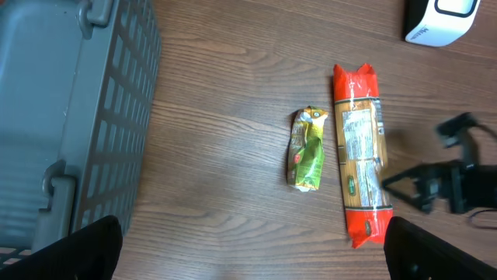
[request] How far should the hand move laterally to line up with the grey plastic basket near (80,59)?
[reply] Left by 11.5 cm.
[request] If I'm looking through this camera, how far away is the grey plastic basket near (80,59)?
[reply] Roughly 17.1 cm.
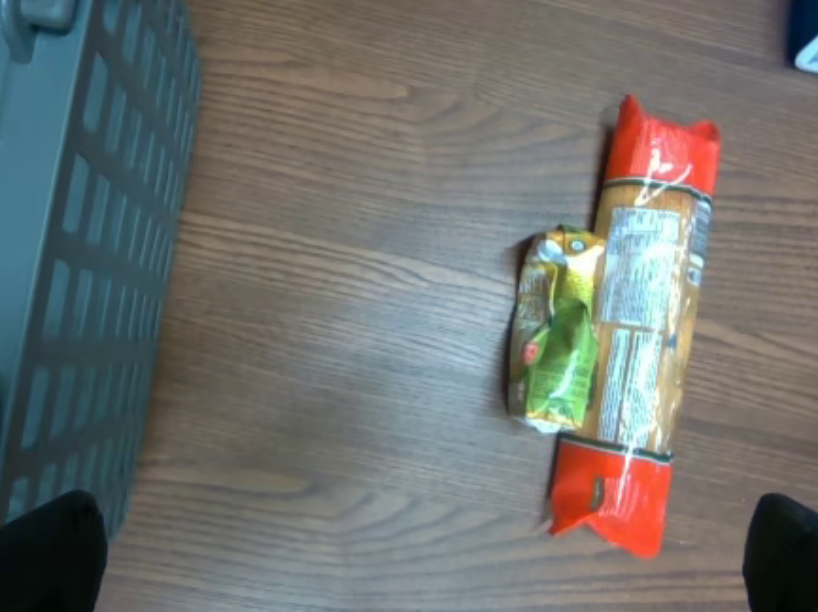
[request] How far should the hand move laterally to line up with the grey plastic basket near (4,112)?
[reply] Left by 11.7 cm.
[request] If I'm looking through this camera, how far away is the grey plastic basket near (4,112)?
[reply] Roughly 17.3 cm.
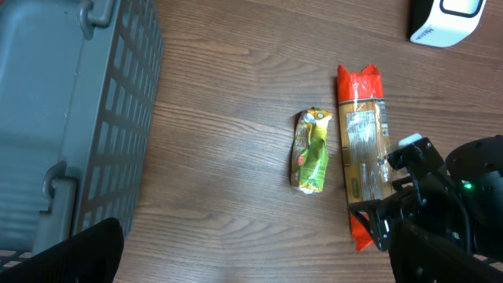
[request] How far should the hand move laterally to line up with the grey plastic basket near (81,63)?
[reply] Left by 11.6 cm.
[request] If I'm looking through this camera, how far away is the grey plastic basket near (81,63)?
[reply] Roughly 17.2 cm.
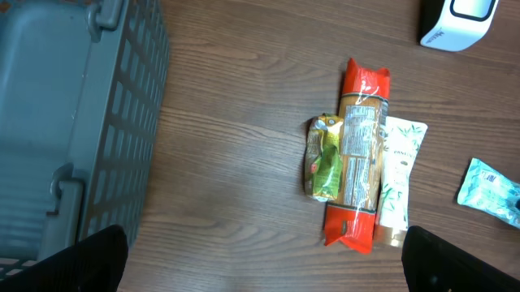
[request] How far should the hand move laterally to line up with the orange-red packet near (363,105)?
[reply] Right by 16.2 cm.
[request] If I'm looking through this camera, how far away is the orange-red packet near (363,105)?
[reply] Roughly 41.9 cm.
